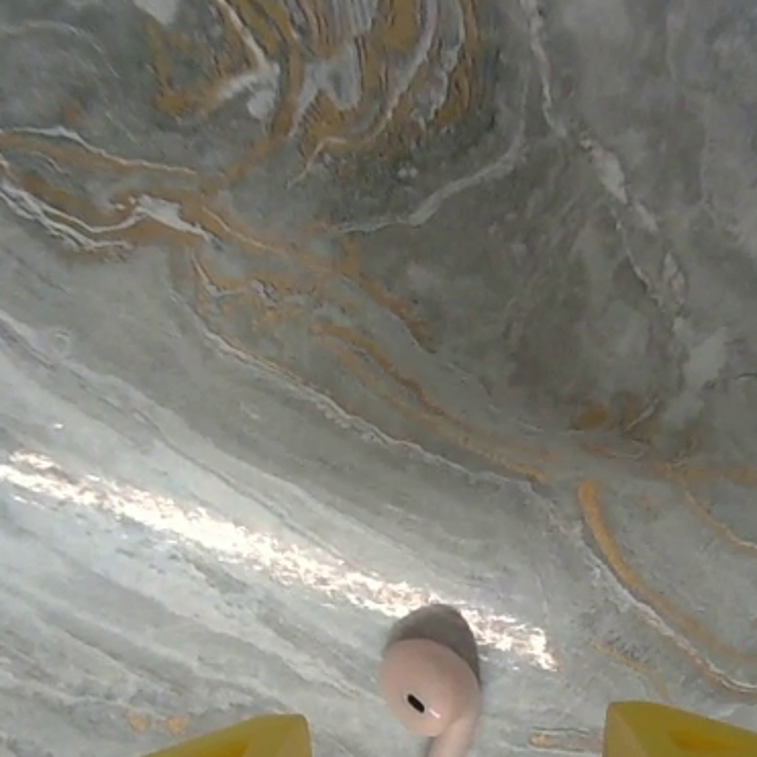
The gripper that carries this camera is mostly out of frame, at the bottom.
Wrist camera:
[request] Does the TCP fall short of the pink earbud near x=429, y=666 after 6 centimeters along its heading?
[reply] nope
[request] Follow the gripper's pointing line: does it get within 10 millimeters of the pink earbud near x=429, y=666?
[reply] nope
